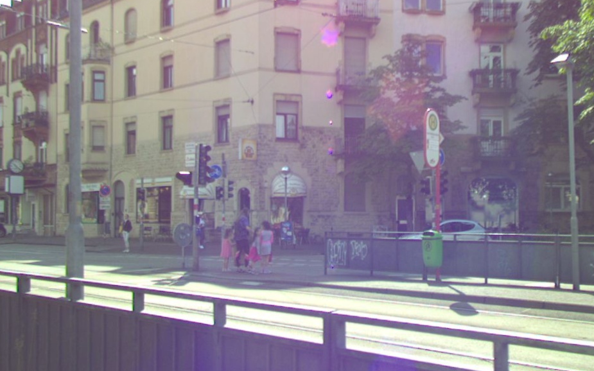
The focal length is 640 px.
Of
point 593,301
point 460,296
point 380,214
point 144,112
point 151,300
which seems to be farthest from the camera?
point 144,112

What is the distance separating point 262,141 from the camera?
3213cm

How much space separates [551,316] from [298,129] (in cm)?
2427

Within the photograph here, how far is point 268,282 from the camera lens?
13.9 metres

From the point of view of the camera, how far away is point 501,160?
1325 inches

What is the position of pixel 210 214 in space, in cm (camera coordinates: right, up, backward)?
(-468, -157, -3510)

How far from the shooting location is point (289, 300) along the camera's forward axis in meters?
11.4

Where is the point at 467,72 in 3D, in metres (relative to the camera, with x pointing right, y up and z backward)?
(9.16, 5.88, -34.14)

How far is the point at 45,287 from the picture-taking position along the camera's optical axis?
13.9 metres

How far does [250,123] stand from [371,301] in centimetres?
2219

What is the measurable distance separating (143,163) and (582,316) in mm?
32946

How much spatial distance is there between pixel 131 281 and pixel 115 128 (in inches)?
1089

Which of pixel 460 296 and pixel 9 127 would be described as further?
pixel 9 127

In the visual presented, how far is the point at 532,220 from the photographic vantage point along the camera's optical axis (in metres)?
33.7

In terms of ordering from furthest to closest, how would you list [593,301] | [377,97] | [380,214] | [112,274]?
[380,214] → [377,97] → [112,274] → [593,301]

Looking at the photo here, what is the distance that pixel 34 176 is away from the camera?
158ft

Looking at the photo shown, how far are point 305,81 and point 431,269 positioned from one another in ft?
68.8

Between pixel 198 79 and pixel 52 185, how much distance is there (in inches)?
687

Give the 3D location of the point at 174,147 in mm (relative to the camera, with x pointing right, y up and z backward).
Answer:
(-6915, 2098, -36838)

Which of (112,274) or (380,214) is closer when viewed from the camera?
(112,274)

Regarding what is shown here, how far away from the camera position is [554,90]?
33897 millimetres

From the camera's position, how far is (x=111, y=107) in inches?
1642
